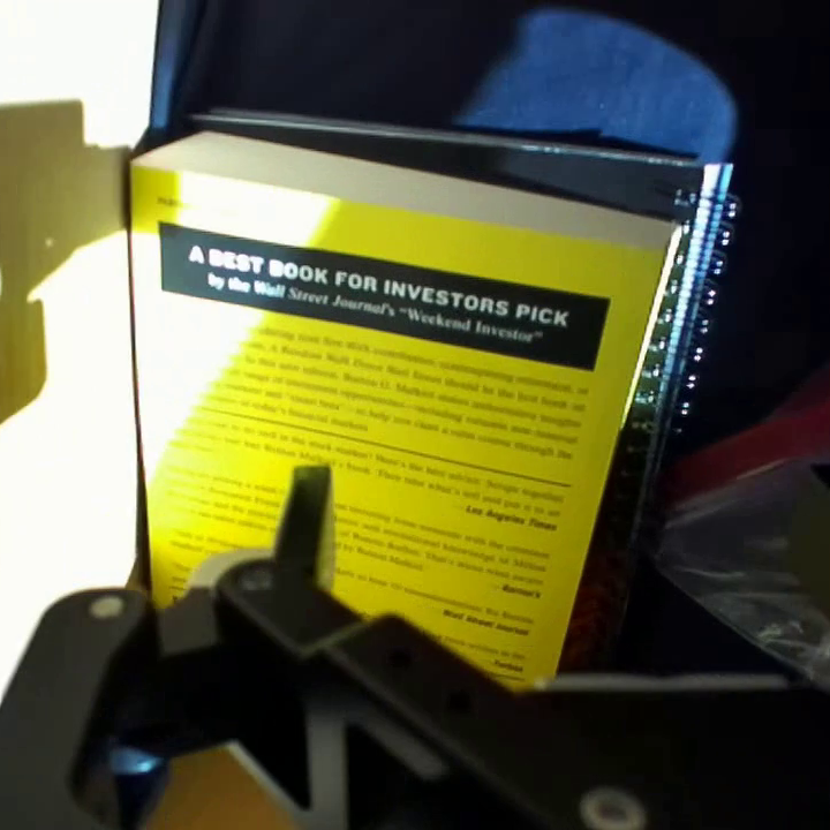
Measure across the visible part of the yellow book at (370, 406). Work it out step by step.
Real size ≈ 13.9 cm
Endpoints: (136, 358), (611, 457)
Size in the image = √((611 - 136)² + (457 - 358)²) = 485 px
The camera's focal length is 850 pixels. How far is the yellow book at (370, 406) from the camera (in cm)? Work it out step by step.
Distance = focal length · real size / size in the image = 850 · 13.9 / 485 = 24.4 cm
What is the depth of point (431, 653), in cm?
9.3
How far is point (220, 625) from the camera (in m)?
0.11
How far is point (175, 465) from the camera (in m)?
0.26
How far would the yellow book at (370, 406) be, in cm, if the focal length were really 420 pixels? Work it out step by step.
Distance = focal length · real size / size in the image = 420 · 13.9 / 485 = 12.0 cm
